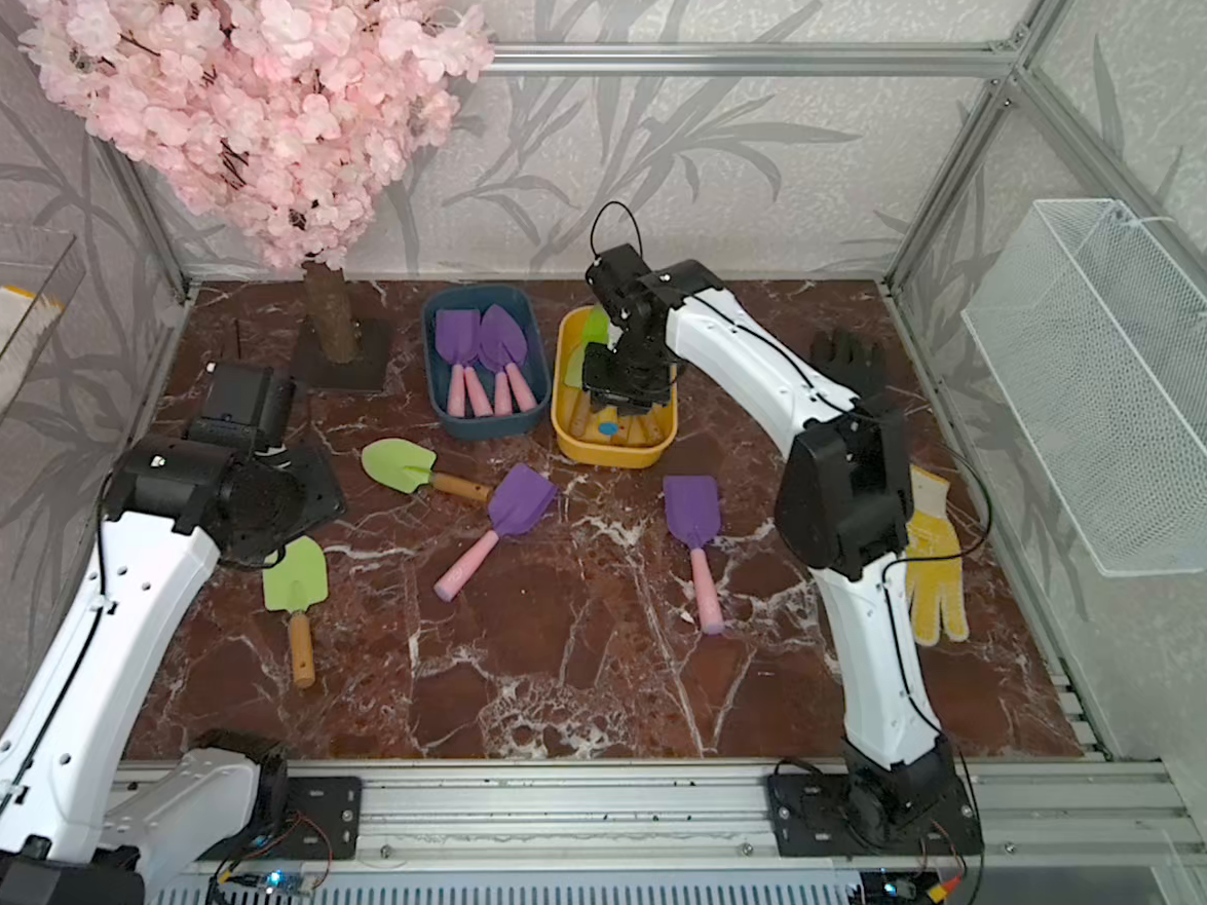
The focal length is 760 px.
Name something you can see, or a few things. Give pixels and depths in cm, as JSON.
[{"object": "purple shovel pink handle", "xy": [455, 333], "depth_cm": 113.2}, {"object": "purple square shovel", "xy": [482, 405], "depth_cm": 104.1}, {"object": "purple pointed shovel pink handle", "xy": [502, 339], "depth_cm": 113.5}, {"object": "purple pointed shovel", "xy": [496, 333], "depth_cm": 113.5}, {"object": "dark teal storage box", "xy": [523, 303], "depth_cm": 111.6}, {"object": "aluminium front rail", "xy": [713, 811], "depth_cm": 76.6}]
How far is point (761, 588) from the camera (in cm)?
90.8
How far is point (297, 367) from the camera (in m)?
1.128
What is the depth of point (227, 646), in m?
0.865
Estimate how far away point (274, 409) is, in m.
0.591
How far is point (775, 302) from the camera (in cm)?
120.7
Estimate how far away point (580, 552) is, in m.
0.937
